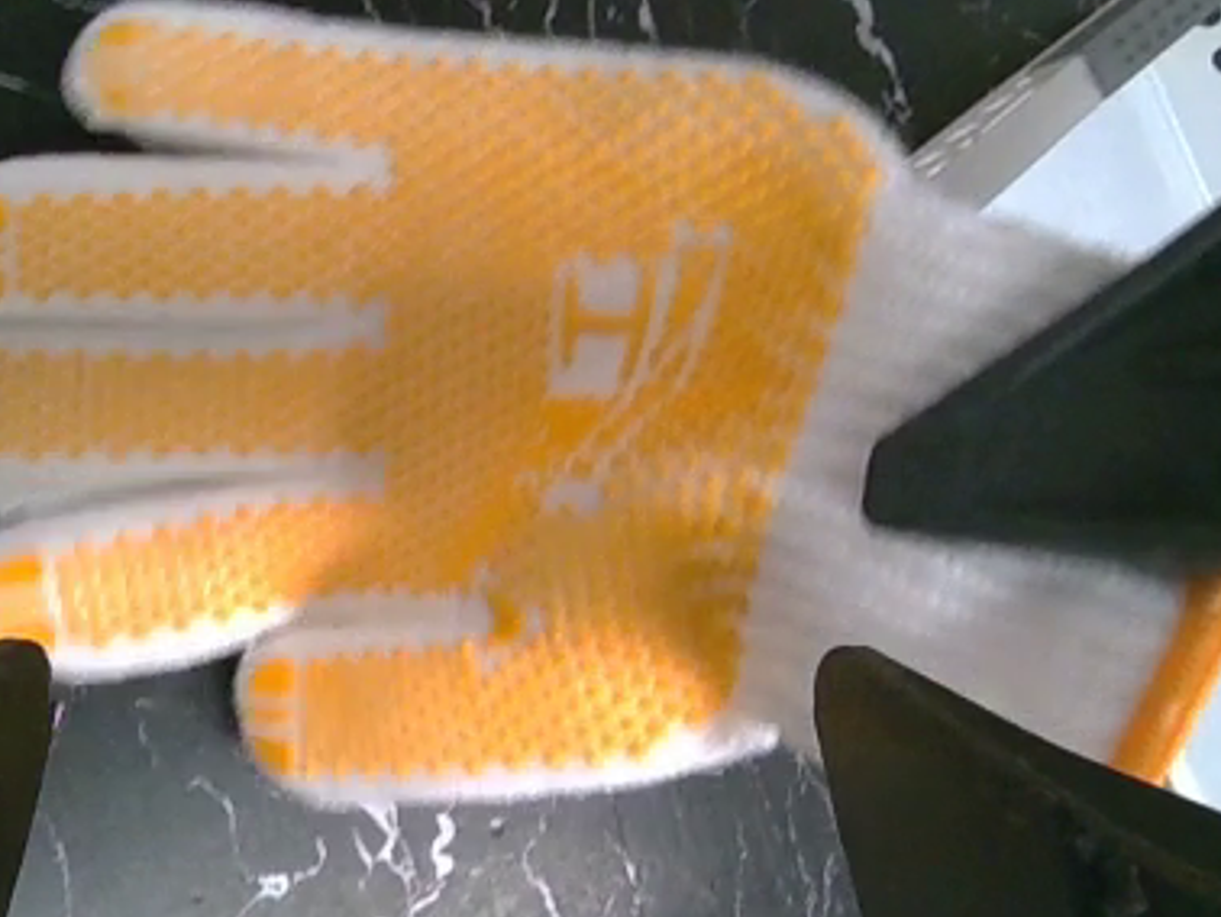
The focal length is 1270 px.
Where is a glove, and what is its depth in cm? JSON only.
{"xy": [466, 382], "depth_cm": 20.6}
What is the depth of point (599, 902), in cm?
28.9
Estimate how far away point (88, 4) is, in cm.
24.6
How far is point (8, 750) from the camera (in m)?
0.136
